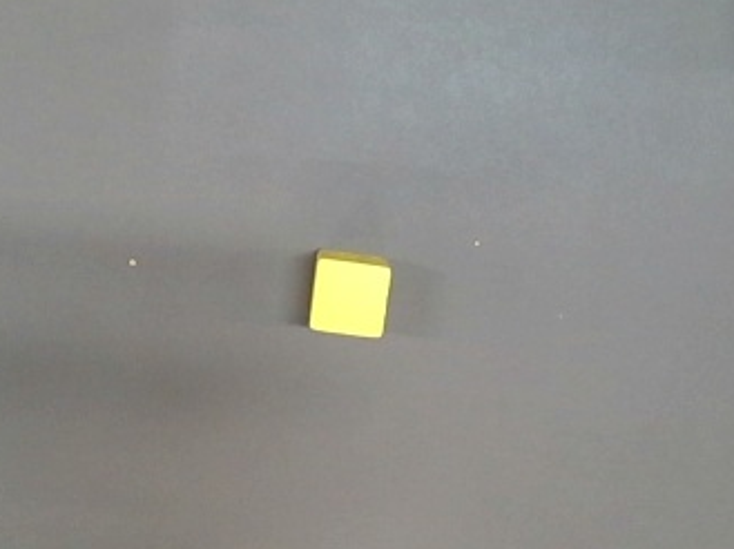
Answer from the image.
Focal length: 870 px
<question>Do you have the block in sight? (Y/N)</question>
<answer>Y</answer>
